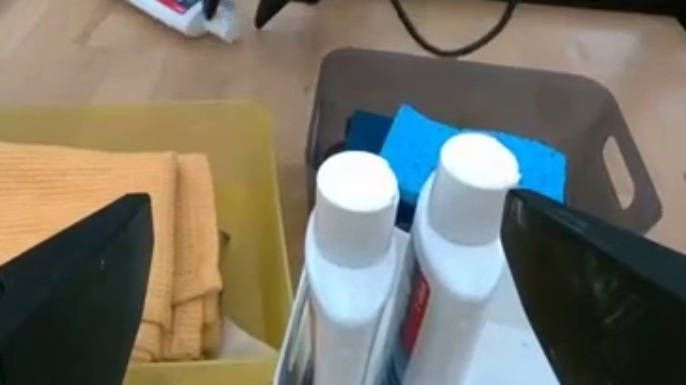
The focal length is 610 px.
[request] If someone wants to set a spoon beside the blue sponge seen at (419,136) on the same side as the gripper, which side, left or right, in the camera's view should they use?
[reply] Left.
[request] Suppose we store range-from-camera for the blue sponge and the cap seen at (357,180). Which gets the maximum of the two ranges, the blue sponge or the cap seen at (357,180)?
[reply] The blue sponge.
